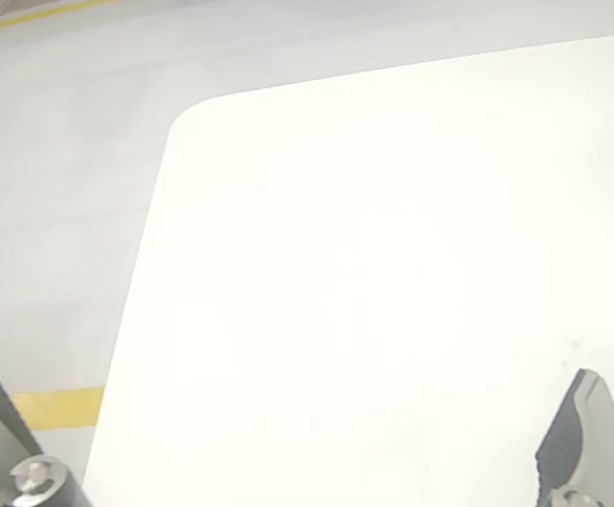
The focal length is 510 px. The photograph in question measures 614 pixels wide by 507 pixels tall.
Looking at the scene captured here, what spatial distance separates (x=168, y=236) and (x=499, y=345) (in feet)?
0.91

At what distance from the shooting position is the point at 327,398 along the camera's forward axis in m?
0.30

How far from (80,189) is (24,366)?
730 millimetres

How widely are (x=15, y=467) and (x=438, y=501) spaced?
0.22m

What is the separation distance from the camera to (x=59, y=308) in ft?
4.68

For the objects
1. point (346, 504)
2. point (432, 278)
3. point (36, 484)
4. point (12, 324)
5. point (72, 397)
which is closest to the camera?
point (36, 484)

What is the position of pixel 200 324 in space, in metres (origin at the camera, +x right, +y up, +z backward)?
(-0.075, -0.050, -0.356)

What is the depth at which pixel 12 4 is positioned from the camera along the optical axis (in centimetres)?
345.8

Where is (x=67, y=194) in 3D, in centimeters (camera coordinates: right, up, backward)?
(-83.0, 20.2, -180.8)

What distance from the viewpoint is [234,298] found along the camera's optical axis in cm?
36.8

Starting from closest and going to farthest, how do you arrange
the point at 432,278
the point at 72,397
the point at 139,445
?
the point at 139,445
the point at 432,278
the point at 72,397

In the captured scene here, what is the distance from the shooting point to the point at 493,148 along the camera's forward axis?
17.21 inches

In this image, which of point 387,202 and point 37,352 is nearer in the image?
point 387,202

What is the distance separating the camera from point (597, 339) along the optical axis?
0.29 meters

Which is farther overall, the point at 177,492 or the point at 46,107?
the point at 46,107

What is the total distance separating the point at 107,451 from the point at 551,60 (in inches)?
20.68

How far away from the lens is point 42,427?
114.4 cm

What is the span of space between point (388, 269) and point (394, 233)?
0.120ft

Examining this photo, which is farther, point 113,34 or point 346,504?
point 113,34

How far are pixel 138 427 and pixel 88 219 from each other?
4.996 feet

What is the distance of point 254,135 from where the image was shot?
514 millimetres

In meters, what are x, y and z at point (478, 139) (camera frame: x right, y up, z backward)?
(0.146, 0.097, -0.450)

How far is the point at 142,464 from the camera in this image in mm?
286
